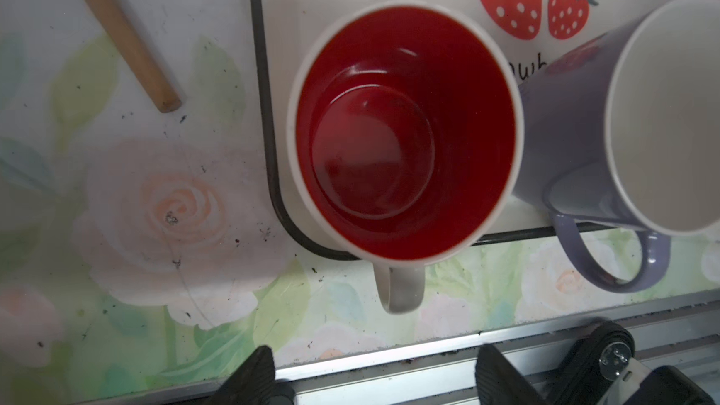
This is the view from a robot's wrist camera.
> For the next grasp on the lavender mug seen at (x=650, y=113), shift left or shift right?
Looks like right.
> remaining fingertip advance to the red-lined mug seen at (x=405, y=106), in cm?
Approximately 10.9cm.
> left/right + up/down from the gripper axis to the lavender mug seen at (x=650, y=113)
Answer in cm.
You'd move 15.1cm right and 6.1cm up.
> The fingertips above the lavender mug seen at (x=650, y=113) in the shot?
No.
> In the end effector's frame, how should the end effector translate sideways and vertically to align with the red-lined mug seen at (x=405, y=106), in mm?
You'd move 19mm right and 62mm up.
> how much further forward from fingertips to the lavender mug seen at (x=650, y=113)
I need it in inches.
Something like 3.7in.
